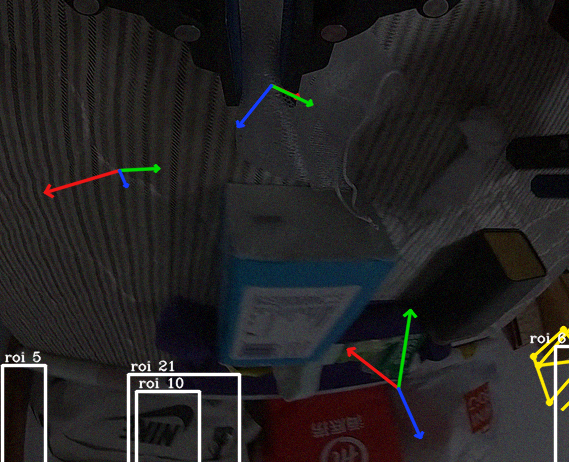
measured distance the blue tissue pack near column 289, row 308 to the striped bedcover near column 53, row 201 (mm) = 166
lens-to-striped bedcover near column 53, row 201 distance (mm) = 179
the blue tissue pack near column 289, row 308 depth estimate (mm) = 185
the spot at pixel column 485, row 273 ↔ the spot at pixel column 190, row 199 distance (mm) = 256
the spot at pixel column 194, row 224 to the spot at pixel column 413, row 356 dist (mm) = 350
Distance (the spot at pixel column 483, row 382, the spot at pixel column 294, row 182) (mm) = 623
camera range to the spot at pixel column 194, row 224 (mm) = 210
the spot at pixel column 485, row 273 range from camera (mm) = 258
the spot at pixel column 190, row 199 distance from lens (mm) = 193
